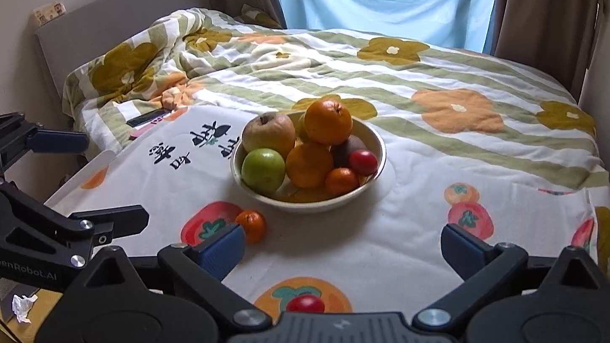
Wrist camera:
Which way would a fan aimed from the green apple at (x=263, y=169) at the small red tomato at (x=363, y=162) push the air, right or left as seen by the camera? Right.
Nudge the small red tomato at (x=363, y=162) a little rightward in the picture: are the green apple and the small red tomato at (x=363, y=162) then further apart or closer together? Further apart.
